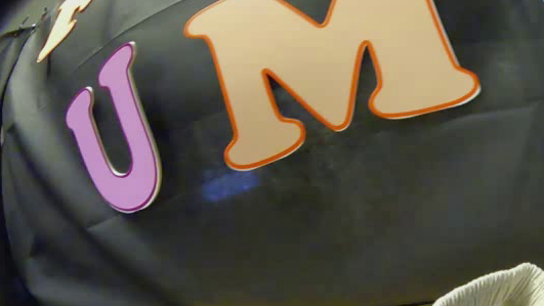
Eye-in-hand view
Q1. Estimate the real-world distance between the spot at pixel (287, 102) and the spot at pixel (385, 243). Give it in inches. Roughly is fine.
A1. Roughly 11in.

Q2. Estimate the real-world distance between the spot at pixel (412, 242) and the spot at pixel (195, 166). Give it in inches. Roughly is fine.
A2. Roughly 15in.

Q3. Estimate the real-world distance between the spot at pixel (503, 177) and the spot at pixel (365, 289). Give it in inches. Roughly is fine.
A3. Roughly 12in.

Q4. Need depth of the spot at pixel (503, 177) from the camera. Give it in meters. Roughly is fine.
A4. 0.36m from the camera.

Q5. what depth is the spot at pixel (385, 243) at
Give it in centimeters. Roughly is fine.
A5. That's 44cm.

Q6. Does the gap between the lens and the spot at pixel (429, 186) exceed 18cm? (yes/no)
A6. yes

